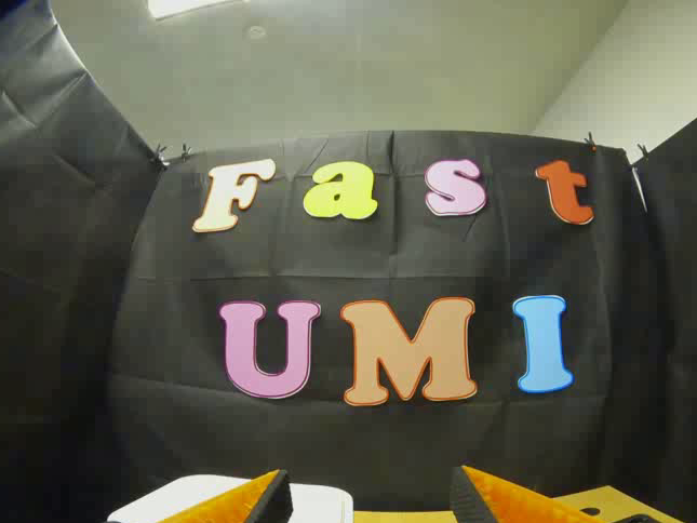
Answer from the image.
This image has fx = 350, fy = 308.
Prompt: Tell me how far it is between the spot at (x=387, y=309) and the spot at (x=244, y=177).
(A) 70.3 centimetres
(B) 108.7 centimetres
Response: (A)

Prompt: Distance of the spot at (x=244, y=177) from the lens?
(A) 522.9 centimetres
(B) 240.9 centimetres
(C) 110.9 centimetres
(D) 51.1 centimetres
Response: (C)

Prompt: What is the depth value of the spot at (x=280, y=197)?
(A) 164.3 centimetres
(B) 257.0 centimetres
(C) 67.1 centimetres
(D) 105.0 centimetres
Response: (D)

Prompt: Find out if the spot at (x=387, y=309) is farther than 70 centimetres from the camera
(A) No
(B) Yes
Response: (B)

